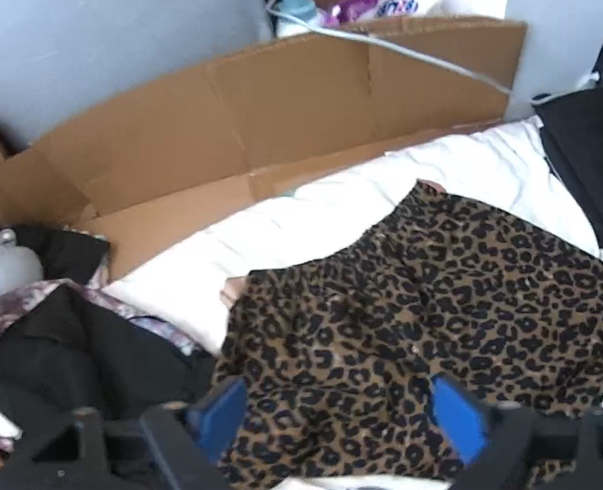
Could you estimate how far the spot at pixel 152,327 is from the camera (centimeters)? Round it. around 49 cm
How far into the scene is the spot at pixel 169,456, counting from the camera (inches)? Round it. around 3 in
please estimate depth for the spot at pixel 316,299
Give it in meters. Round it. around 0.50 m
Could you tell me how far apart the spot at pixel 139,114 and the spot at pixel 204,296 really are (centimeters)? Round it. around 27 cm
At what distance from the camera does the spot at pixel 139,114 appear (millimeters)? around 518 mm
